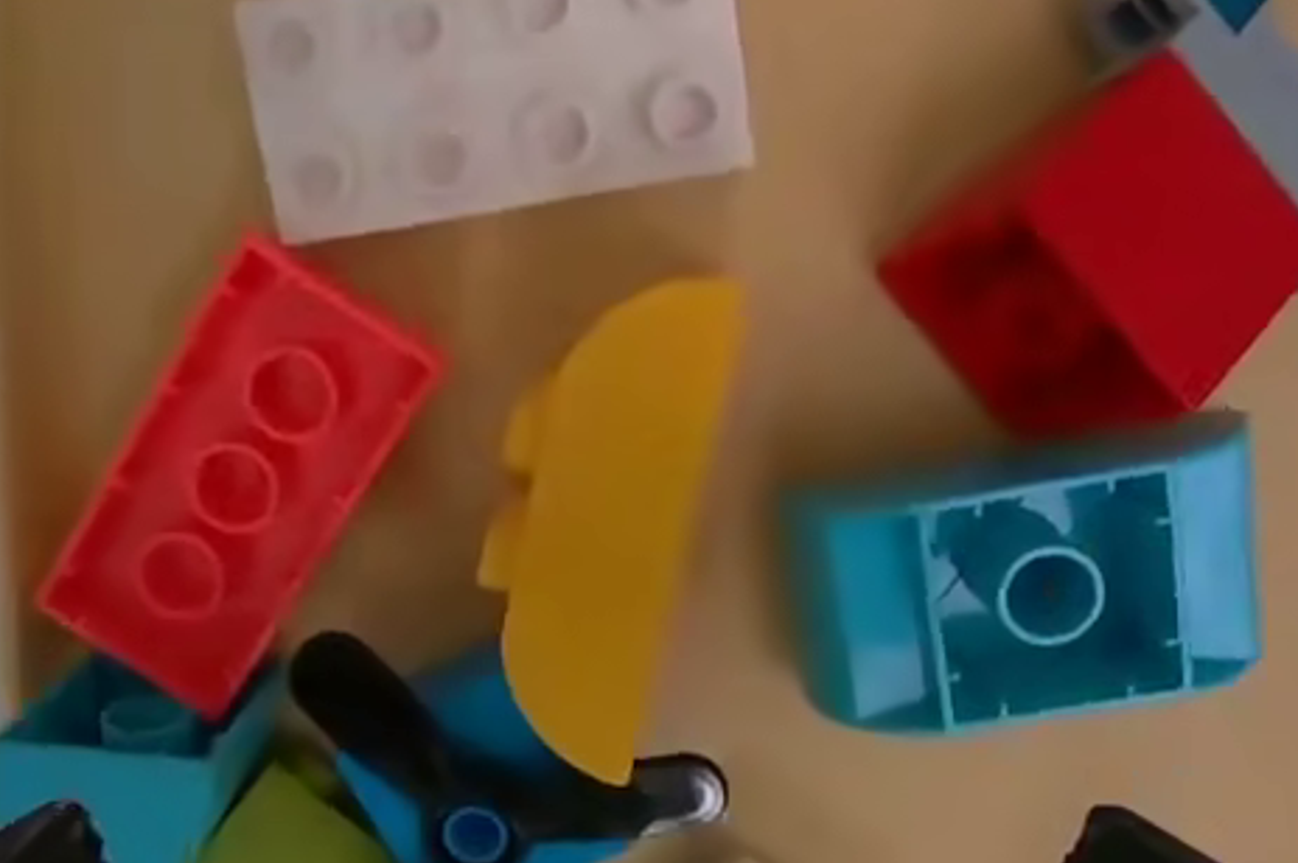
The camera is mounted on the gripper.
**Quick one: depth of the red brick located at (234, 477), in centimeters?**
approximately 16.0 centimeters

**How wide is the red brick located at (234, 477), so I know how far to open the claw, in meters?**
approximately 0.033 meters

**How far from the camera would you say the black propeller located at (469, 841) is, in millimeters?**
approximately 152 millimeters

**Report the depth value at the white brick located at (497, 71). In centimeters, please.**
approximately 14.6 centimeters

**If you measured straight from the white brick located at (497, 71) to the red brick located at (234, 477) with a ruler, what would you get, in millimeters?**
approximately 69 millimeters

